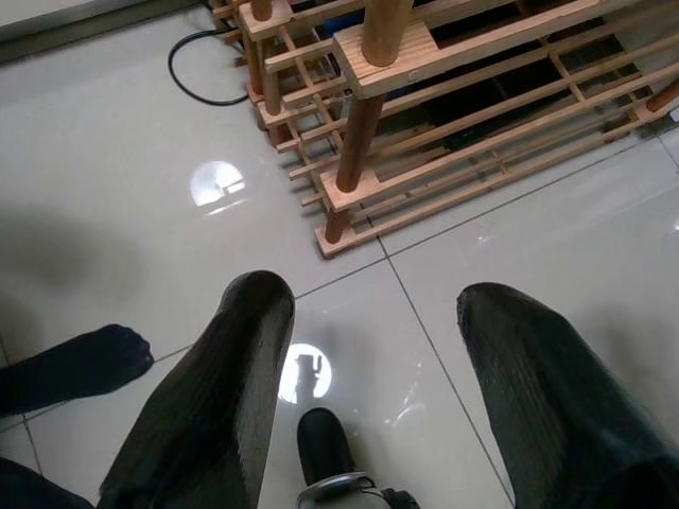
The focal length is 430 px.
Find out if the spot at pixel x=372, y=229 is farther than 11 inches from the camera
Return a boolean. True
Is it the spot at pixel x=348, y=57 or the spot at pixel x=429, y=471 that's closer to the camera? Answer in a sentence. Of the spot at pixel x=348, y=57 and the spot at pixel x=429, y=471, nearest the camera position is the spot at pixel x=348, y=57.
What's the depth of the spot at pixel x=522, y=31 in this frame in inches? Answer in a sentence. In this image, the depth of the spot at pixel x=522, y=31 is roughly 11.4 inches.
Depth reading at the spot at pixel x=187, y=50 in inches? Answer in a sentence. The distance from the camera to the spot at pixel x=187, y=50 is 30.3 inches.
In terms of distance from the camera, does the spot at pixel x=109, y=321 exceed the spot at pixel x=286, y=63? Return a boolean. True
